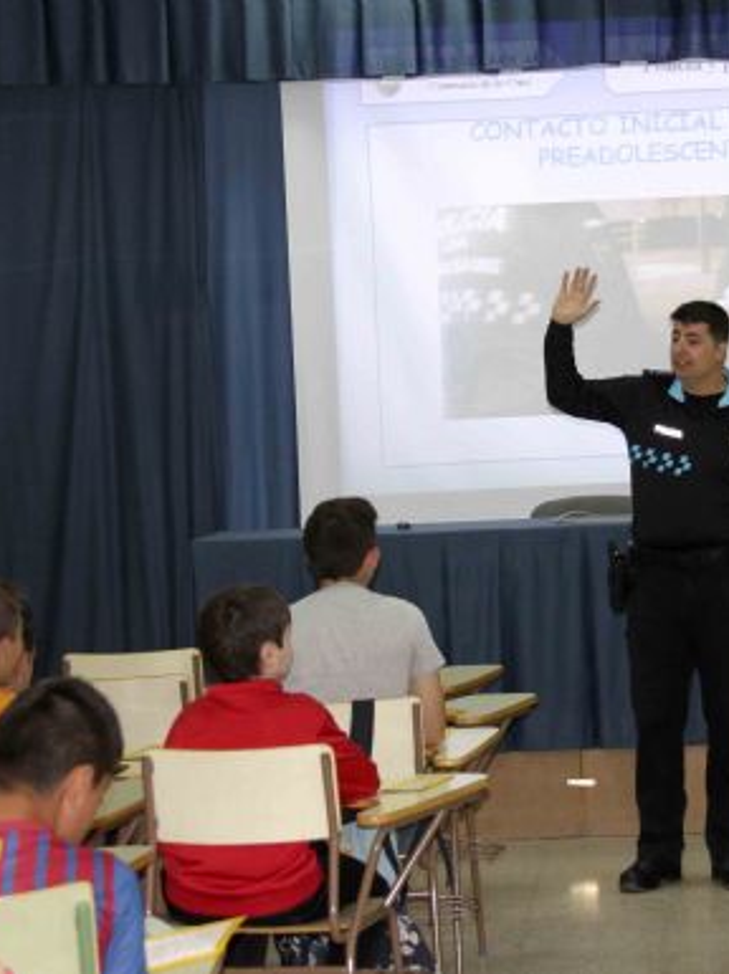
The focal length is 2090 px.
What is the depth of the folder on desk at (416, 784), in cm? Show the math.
Edge pixels: (381, 786), (452, 780)
Actual size ≈ 13.8 cm
Size in pixels = √((452 − 381)² + (786 − 780)²) = 71 px
Depth = focal length × actual size ÷ size in pixels = 2090 × 13.8 ÷ 71 = 406.2 cm
